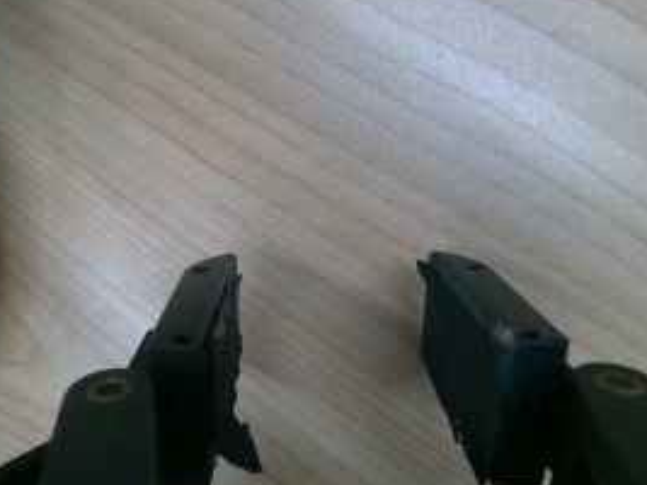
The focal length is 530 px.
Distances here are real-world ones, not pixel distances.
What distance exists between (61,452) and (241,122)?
76 millimetres

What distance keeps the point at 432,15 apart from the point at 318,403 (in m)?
0.086

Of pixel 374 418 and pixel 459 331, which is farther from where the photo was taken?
pixel 374 418

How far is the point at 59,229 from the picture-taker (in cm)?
11.0

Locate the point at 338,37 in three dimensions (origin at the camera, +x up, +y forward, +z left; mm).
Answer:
(43, 112, -3)

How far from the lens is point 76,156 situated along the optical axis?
0.359 feet

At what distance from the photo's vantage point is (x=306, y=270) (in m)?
0.113

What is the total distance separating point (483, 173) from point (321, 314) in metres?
0.046

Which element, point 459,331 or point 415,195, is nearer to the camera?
point 459,331

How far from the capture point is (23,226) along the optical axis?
0.109 metres

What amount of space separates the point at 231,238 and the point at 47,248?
4.0 centimetres

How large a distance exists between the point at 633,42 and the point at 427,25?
4.4 cm

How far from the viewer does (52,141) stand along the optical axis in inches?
4.30

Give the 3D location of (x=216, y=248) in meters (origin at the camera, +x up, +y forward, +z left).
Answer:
(-0.001, 0.112, 0.023)

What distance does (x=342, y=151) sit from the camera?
4.45 inches

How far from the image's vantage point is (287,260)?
0.113 metres

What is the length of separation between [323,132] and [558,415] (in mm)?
70

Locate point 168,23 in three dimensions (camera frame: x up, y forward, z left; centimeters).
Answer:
(4.6, 11.0, 3.3)

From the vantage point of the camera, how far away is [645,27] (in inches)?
4.56

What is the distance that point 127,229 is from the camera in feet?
0.363

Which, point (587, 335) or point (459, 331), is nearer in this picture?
point (459, 331)
